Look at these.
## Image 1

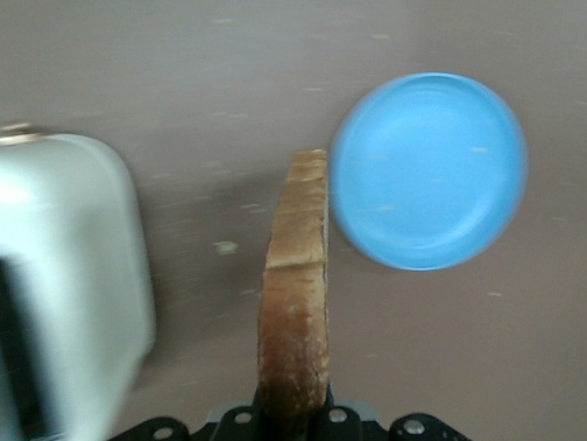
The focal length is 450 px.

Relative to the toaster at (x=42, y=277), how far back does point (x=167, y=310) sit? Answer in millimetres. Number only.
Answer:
182
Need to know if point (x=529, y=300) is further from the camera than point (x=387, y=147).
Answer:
yes
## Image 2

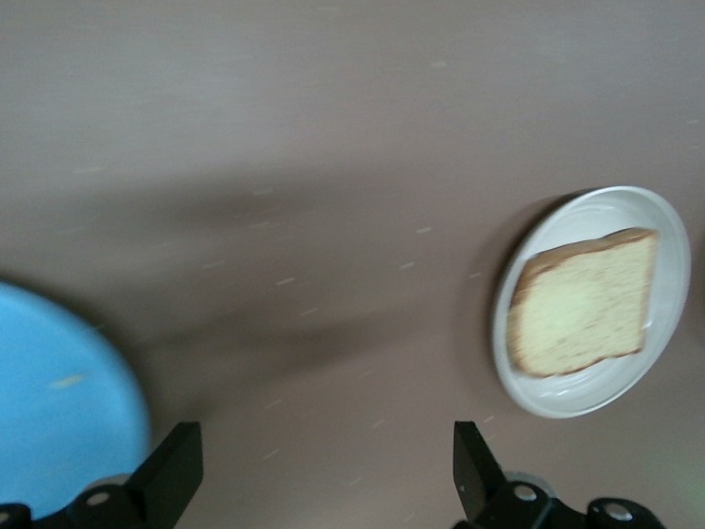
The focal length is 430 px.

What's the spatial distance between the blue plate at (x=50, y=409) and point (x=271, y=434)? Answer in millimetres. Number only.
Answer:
138
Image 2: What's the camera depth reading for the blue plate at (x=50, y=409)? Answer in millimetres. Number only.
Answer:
245
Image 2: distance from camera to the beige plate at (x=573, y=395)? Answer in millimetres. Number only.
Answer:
379
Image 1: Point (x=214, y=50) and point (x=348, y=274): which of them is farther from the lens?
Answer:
point (x=348, y=274)
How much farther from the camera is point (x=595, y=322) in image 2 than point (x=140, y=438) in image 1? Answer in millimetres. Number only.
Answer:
264
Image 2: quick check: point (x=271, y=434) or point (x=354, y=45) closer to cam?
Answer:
point (x=354, y=45)
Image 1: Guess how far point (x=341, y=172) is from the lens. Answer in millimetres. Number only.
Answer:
439
